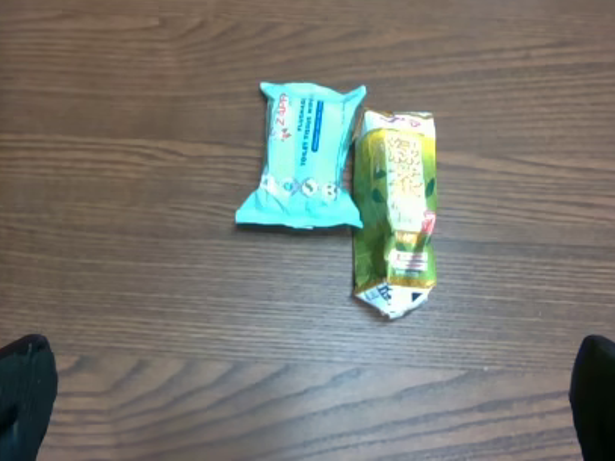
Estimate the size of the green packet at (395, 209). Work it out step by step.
Actual size ≈ 13.9 cm
Edges: (395, 114), (395, 316)
Size in the image = 316 - 114 = 202 px
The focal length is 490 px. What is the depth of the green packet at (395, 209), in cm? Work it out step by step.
Distance = focal length * actual size / size in the image = 490 * 13.9 / 202 = 33.7 cm
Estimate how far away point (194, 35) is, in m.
0.427
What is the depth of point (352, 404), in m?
0.314
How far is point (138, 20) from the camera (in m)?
0.431
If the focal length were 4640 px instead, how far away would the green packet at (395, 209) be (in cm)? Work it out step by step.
Distance = focal length * actual size / size in the image = 4640 * 13.9 / 202 = 319.3 cm
